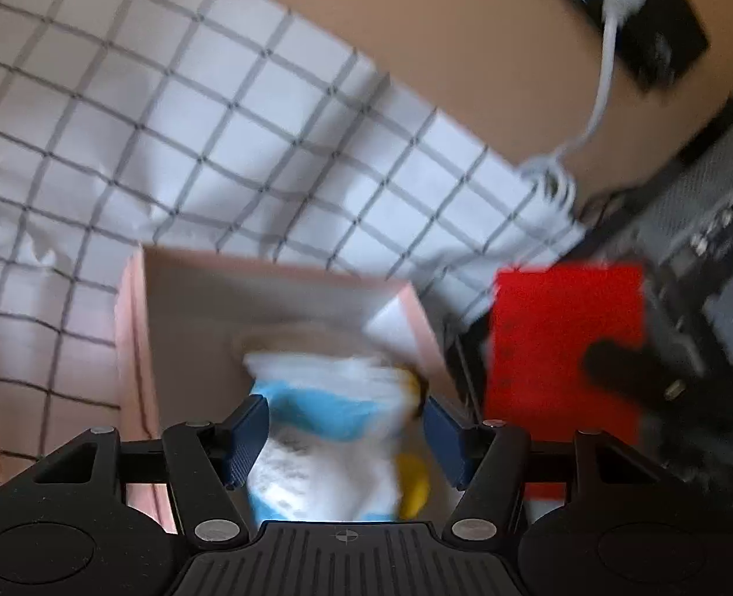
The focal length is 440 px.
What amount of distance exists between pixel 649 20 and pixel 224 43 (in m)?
0.317

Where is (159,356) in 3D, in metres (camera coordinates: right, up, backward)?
(-0.122, -0.034, -0.235)

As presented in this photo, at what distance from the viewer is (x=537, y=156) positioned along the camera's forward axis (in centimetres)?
33.0

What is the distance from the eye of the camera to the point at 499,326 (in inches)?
7.32

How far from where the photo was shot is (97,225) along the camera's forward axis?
245 millimetres

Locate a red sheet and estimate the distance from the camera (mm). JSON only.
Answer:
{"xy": [565, 368], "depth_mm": 166}

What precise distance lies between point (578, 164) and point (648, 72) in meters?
0.115

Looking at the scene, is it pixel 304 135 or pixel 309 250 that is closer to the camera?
pixel 304 135

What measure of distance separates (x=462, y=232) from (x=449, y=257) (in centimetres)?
2.8

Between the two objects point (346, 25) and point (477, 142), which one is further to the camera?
point (477, 142)

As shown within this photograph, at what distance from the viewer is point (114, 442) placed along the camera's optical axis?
0.080m

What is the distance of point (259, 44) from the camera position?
23.3cm

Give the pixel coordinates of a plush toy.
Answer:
(326, 432)

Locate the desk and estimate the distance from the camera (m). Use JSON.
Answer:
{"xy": [70, 105], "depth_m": 0.203}

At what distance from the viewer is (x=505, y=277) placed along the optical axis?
18.5cm

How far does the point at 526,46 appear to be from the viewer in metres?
0.277

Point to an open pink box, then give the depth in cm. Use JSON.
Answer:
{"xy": [134, 333], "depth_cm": 20.0}

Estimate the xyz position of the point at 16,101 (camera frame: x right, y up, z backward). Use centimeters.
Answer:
(-20.9, 12.0, -17.8)

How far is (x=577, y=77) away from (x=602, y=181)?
107 mm

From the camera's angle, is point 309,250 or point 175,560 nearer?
point 175,560

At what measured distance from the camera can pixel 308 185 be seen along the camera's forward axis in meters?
0.320
